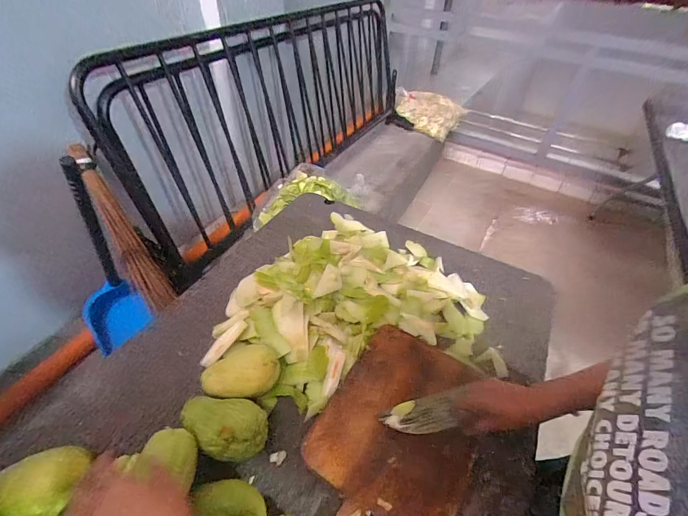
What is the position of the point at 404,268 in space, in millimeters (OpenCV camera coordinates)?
(140, 24, 788)

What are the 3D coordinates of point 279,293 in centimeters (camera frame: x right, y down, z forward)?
(-13.0, 7.3, 68.6)

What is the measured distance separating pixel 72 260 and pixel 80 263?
21 mm

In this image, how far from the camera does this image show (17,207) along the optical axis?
3.151 feet

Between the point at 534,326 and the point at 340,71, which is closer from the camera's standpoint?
the point at 534,326

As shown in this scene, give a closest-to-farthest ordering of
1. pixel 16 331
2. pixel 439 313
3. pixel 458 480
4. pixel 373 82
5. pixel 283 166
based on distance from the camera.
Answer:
pixel 458 480 → pixel 439 313 → pixel 16 331 → pixel 283 166 → pixel 373 82

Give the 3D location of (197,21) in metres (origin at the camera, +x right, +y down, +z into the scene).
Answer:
(-0.478, -0.772, 1.105)

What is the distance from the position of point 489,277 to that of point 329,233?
408mm

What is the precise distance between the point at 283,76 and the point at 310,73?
0.649 feet

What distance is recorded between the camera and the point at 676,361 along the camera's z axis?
0.231 meters

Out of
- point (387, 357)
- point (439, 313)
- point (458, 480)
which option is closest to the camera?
point (458, 480)

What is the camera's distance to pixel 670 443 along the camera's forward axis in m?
0.206

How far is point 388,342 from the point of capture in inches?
25.98

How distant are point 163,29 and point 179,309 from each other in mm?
960

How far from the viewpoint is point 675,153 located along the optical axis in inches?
55.91

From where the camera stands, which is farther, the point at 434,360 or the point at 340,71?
the point at 340,71

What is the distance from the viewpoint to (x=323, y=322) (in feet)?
2.199

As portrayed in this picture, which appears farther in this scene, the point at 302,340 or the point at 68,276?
the point at 68,276

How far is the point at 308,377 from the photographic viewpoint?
0.612m

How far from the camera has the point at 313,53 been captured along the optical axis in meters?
1.506

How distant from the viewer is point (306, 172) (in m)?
1.493

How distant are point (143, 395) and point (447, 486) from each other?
0.516 meters

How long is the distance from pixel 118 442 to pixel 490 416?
57.7 centimetres
